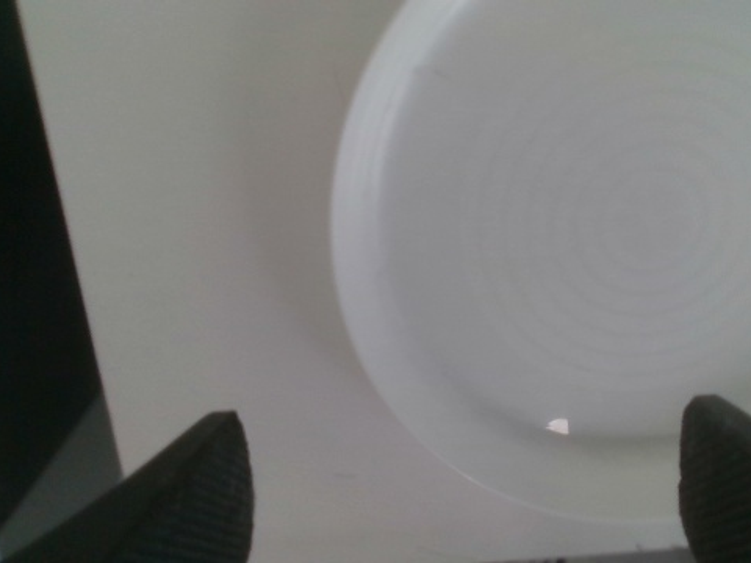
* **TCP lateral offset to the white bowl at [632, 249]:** right by 5 centimetres
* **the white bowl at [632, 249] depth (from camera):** 21 centimetres
